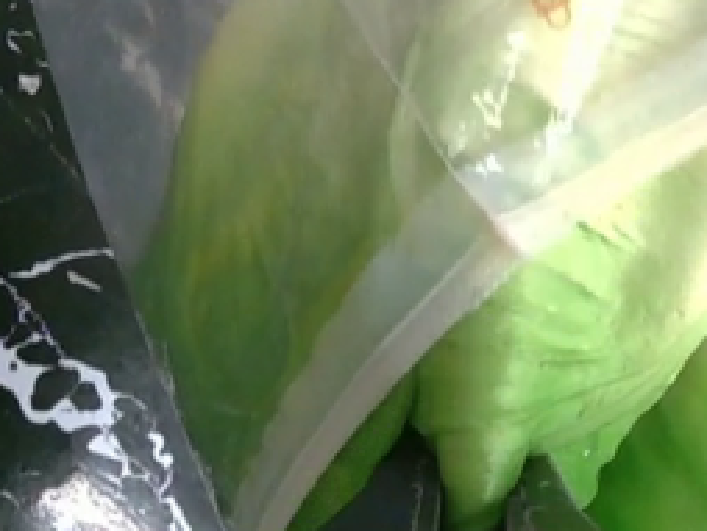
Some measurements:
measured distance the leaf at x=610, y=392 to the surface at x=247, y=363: 2 inches
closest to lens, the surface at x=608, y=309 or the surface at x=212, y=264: the surface at x=608, y=309
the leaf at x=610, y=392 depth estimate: 5 inches
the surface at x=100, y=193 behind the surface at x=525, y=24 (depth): 8 inches
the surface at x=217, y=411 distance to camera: 6 inches
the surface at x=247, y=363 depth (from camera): 6 inches
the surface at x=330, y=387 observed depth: 5 inches
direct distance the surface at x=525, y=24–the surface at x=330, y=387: 2 inches
